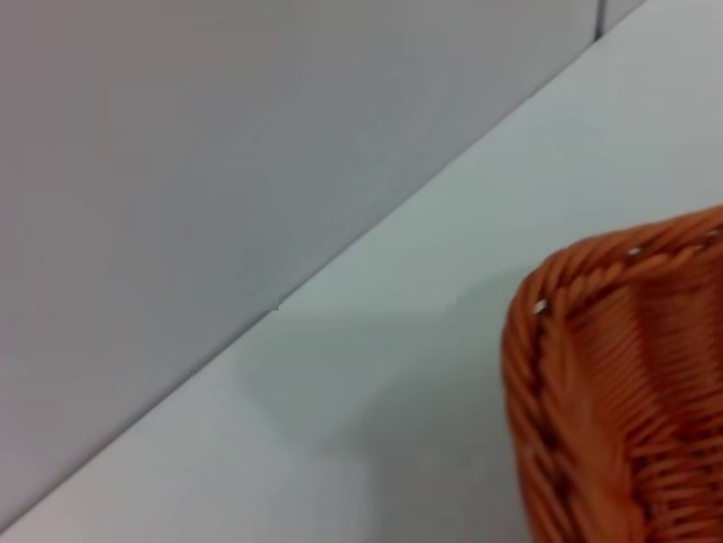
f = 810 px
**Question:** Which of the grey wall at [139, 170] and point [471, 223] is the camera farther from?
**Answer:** point [471, 223]

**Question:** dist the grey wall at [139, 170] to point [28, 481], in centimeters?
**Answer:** 13.9cm

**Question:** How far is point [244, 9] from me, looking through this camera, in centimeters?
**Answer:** 21.4cm

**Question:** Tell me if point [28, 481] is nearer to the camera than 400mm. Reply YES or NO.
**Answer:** YES

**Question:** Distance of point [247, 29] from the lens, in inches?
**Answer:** 8.6in

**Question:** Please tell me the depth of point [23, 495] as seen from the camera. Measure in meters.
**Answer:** 0.300m

